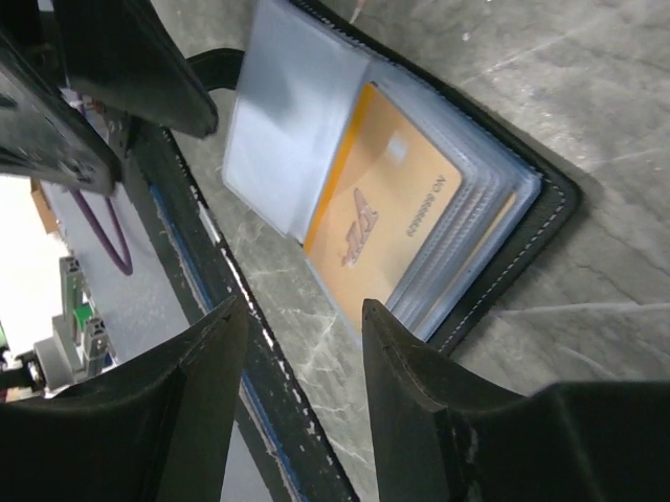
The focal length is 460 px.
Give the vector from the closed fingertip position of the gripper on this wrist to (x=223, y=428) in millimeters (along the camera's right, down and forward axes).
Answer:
(-16, 24, -42)

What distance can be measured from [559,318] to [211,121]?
14.4 cm

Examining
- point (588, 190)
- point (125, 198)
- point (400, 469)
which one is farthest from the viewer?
point (125, 198)

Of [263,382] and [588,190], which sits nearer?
[588,190]

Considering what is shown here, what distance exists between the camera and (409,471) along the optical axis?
0.214 ft

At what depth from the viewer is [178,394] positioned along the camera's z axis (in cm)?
7.4

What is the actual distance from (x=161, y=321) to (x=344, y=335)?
0.971 feet

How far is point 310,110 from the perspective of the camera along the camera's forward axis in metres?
0.184

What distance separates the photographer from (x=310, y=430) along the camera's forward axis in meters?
0.287

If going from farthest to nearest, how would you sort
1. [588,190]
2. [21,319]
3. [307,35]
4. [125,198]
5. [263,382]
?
[21,319]
[125,198]
[263,382]
[307,35]
[588,190]

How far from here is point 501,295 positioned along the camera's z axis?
149 millimetres

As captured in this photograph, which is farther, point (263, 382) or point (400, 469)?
point (263, 382)

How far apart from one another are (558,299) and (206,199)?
0.239 m

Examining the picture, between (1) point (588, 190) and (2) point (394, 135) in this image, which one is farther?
(2) point (394, 135)

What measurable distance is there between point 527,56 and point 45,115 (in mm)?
139

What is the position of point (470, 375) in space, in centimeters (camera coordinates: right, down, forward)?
(2.4, 2.2, 8.2)

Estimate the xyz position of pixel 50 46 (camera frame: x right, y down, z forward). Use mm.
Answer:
(-123, -88, 190)

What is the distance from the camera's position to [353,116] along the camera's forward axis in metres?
0.166

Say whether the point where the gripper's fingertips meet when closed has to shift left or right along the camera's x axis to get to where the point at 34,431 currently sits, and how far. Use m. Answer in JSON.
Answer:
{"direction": "left", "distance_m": 0.018}

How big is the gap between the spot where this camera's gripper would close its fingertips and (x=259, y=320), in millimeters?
158

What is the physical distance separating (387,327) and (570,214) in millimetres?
62

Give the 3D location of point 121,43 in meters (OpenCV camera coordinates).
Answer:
(-0.084, -0.081, 0.173)

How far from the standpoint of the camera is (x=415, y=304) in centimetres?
16.3

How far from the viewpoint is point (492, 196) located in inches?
5.12

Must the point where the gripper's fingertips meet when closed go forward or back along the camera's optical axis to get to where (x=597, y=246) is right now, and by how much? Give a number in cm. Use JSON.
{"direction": "back", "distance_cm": 1.9}

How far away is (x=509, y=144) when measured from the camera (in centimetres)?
13.6

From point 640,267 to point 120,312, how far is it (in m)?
0.611
